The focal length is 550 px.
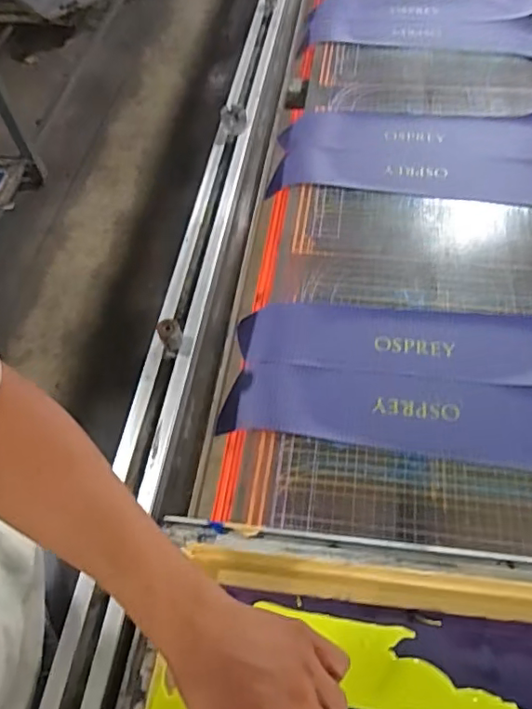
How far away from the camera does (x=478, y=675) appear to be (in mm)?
455

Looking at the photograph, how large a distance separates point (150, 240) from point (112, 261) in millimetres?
143

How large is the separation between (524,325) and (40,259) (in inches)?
65.74

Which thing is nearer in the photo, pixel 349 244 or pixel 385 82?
pixel 349 244

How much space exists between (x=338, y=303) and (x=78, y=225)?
4.992 feet

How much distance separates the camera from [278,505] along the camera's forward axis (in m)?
0.557

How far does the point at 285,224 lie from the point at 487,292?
29.3cm

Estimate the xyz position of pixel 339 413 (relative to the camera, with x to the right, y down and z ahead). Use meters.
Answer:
(0.080, 0.065, 0.602)

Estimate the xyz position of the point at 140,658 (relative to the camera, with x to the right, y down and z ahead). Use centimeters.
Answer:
(-10.1, 24.7, 45.7)

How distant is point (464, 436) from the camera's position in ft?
1.902

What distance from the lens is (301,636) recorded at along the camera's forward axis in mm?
370

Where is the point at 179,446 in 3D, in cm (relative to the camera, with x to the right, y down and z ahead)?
(-9.2, 9.9, 59.9)

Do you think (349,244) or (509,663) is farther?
(349,244)

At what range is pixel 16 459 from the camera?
34.5 centimetres

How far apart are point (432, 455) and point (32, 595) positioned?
1.339 ft

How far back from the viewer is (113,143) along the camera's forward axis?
87.99 inches

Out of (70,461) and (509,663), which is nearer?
(70,461)

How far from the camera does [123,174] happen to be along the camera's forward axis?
211.9 cm

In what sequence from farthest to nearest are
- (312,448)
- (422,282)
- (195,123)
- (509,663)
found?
(195,123) → (422,282) → (312,448) → (509,663)

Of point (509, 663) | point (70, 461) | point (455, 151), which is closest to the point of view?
point (70, 461)

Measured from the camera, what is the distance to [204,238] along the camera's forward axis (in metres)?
0.758

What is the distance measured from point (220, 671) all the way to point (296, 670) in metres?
0.048

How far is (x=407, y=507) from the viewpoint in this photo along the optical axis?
1.788ft
